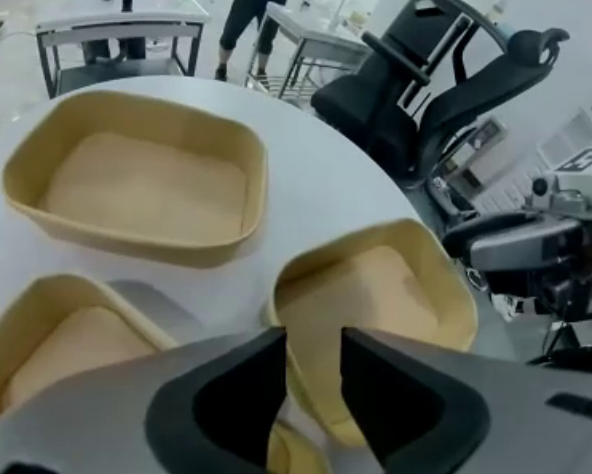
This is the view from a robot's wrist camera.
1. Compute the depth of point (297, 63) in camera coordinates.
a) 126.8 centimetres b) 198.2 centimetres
a)
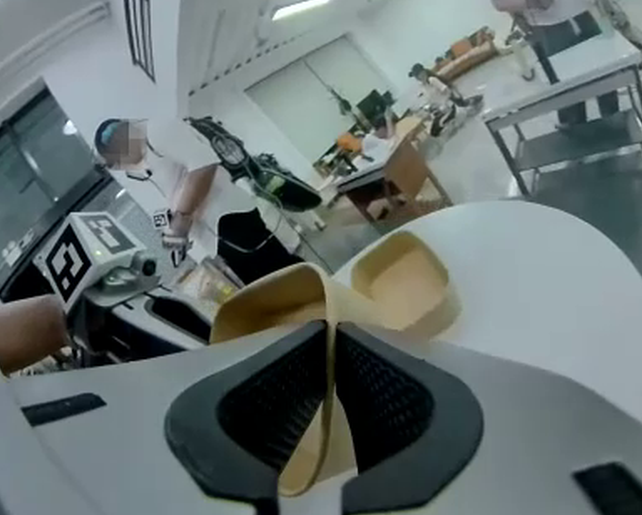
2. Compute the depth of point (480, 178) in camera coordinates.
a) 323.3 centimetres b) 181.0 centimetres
b)
